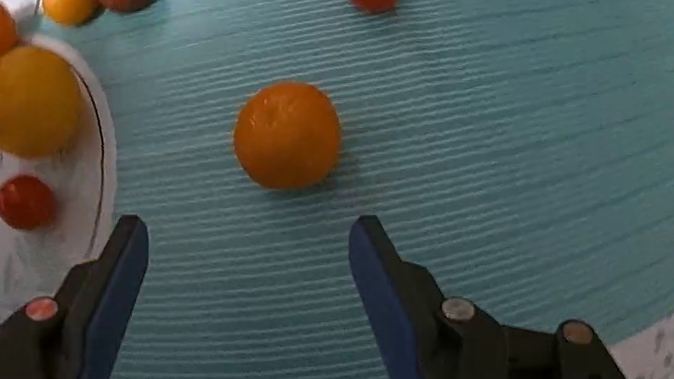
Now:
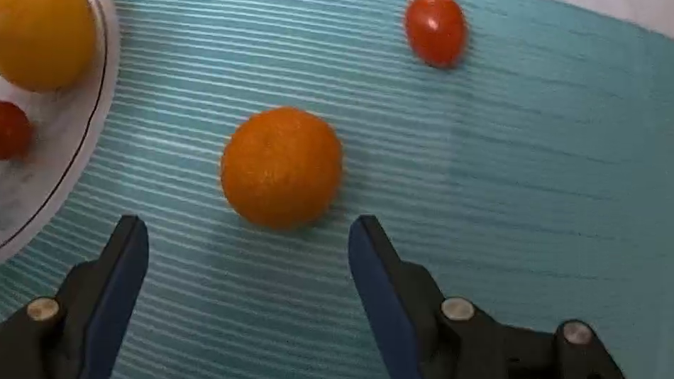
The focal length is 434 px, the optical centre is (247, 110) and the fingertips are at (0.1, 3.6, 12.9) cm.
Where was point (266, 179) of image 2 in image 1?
[280, 146]
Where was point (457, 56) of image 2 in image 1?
out of view
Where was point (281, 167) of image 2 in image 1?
[292, 131]
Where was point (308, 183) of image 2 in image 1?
[318, 138]
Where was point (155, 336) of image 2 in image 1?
[213, 327]
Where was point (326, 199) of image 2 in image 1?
[335, 149]
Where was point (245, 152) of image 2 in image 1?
[256, 131]
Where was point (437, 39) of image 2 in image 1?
out of view
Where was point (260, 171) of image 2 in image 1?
[273, 142]
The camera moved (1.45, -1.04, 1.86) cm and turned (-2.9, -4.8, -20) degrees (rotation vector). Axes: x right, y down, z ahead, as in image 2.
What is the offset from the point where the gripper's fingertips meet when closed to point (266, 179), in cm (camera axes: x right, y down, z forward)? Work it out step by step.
Same point in image 1: (280, 146)
Lens distortion: small
Without the rotation = (280, 146) rotated by (2.9, 4.8, 20) degrees = (305, 140)
Disparity in x = 305 - 266 = 39 px
Pixels from centre = 305 - 247 = 58 px
Depth = (focal length * move right - pixels from centre * move ahead) / disparity = (434 * 1.45 - 58 * 1.86) / 39 = (629.3 - 107.88) / 39 = 521.42 / 39 = 13.4 cm
Right of the camera = (x - centre x) * depth / focal length = (266 - 247) * 13.4 / 434 = 0.6 cm
Down from the camera = (y - centre y) * depth / focal length = (179 - 110) * 13.4 / 434 = 2.1 cm
From the fingertips = (right, down, depth) - fingertips = (0.6, 2.1, 13.4) - (0.1, 3.6, 12.9) = (0.5, -1.5, 0.5) cm
Is that point where the fingertips would close? maybe
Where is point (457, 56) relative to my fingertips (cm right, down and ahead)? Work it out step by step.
Same point in image 1: out of view, so can't triangulate
Depth: about 15.7 cm
Right of the camera: about 8.3 cm
Down from the camera: about -2.1 cm
From the fingertips = (right, down, depth) - fingertips = (8.3, -2.1, 15.7) - (0.1, 3.6, 12.9) = (8.2, -5.7, 2.8) cm
Is that point where the fingertips would close? no
